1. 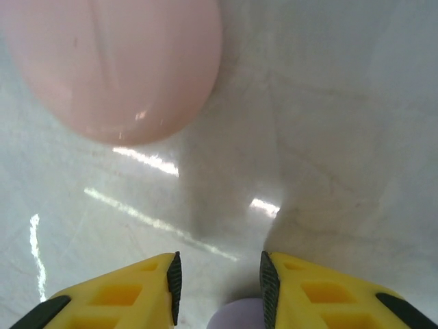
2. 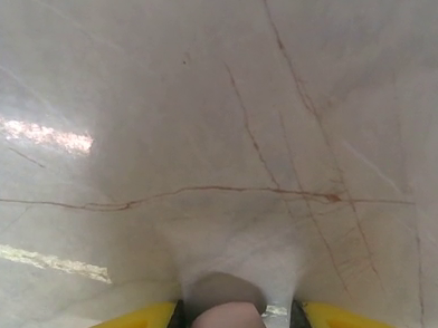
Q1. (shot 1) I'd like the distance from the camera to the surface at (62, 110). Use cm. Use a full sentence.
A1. The distance from the camera to the surface at (62, 110) is 6.2 cm.

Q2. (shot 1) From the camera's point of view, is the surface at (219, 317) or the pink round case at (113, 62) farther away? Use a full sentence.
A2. In terms of distance to the camera, between the pink round case at (113, 62) and the surface at (219, 317) the larger belongs to the surface at (219, 317).

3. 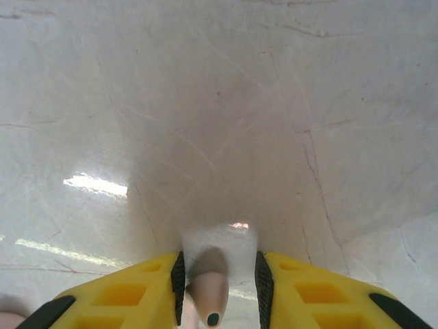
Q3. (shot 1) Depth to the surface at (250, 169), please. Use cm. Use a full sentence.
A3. The estimated depth of the surface at (250, 169) from the camera is 7.7 cm.

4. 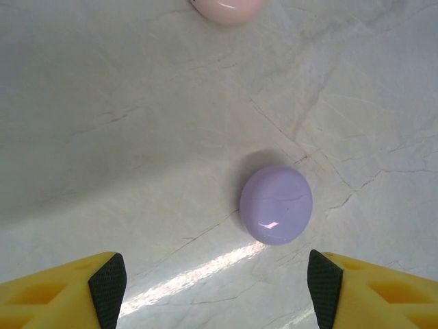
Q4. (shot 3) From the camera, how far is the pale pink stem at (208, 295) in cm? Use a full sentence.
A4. The photo places the pale pink stem at (208, 295) at a depth of 8.7 cm.

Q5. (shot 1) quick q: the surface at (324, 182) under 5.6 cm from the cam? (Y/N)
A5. N

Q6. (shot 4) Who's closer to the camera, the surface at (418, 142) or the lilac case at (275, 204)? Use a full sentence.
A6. The surface at (418, 142) and the lilac case at (275, 204) differ in depth, and the closer of them is the lilac case at (275, 204).

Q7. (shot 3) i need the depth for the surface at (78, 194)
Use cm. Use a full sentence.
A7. From the lens, the surface at (78, 194) is about 8.2 cm away.

